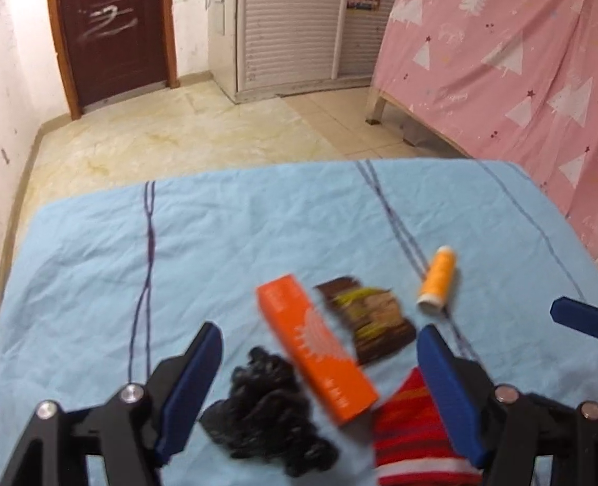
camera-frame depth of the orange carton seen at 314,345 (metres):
0.165
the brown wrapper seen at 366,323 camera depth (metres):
0.183
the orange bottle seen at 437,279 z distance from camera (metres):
0.211
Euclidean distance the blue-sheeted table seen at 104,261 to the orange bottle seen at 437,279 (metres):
0.248
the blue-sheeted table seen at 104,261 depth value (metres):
0.217
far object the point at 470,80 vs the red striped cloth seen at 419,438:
point at 470,80
